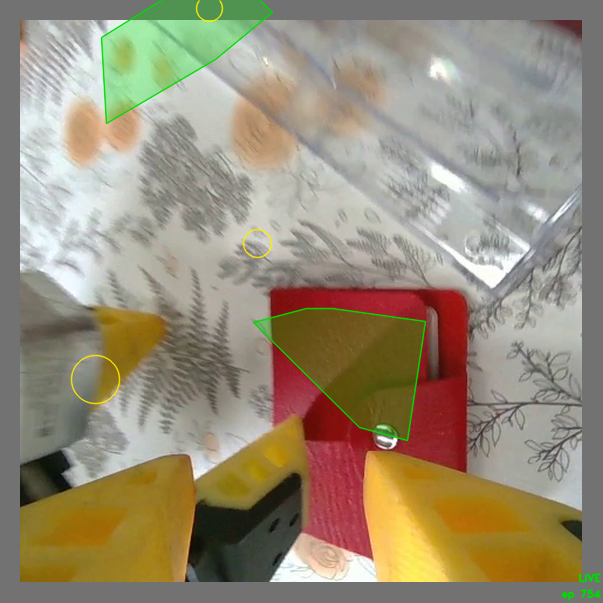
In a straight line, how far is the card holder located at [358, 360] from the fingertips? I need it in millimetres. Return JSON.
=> {"answer_mm": 91}
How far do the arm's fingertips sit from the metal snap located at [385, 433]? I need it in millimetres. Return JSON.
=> {"answer_mm": 88}
